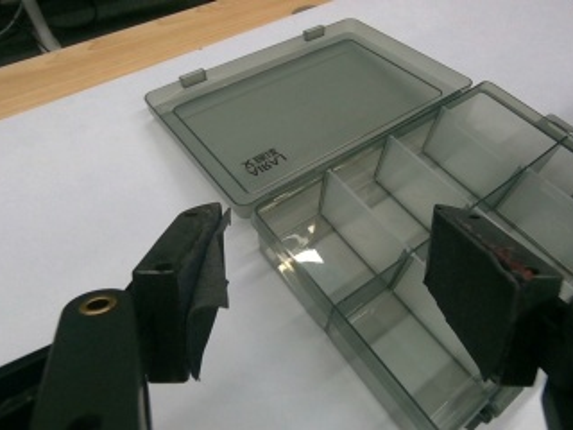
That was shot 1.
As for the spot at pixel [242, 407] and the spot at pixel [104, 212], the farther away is the spot at pixel [104, 212].
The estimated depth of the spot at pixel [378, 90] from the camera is 32 centimetres.
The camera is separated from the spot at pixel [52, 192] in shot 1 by 25 centimetres.
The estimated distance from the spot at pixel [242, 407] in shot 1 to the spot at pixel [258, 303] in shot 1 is 5 centimetres.
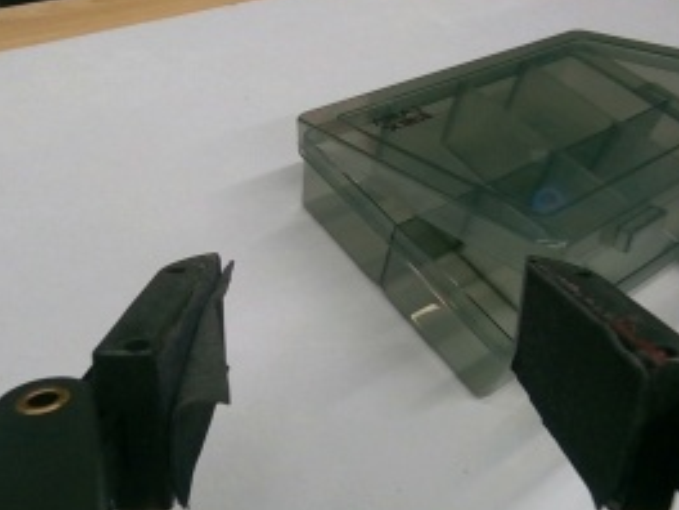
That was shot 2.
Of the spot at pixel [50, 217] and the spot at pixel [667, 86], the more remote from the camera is the spot at pixel [667, 86].
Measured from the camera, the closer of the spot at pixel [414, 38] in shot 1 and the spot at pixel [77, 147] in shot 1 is the spot at pixel [77, 147] in shot 1.
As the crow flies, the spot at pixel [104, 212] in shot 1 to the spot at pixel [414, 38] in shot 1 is 32 centimetres.
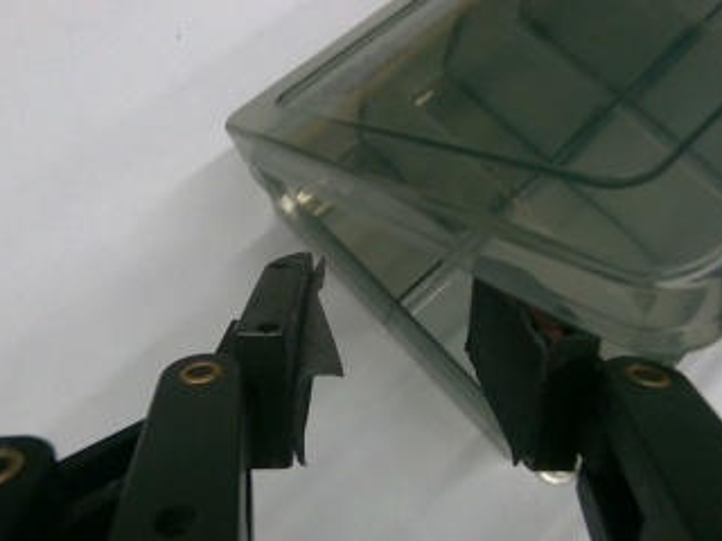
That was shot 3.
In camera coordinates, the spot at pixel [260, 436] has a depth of 8 centimetres.
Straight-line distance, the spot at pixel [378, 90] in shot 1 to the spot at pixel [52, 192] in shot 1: 25 centimetres.
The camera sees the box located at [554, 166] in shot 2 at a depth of 26 centimetres.
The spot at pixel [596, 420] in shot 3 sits 7 centimetres from the camera.
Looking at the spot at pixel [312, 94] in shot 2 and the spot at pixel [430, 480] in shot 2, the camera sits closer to the spot at pixel [430, 480] in shot 2.
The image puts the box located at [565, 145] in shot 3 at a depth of 19 centimetres.
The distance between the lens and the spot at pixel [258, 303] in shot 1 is 21 centimetres.
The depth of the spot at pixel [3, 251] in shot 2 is 23 centimetres.
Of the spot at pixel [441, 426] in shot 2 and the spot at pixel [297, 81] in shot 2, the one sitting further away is the spot at pixel [297, 81] in shot 2.
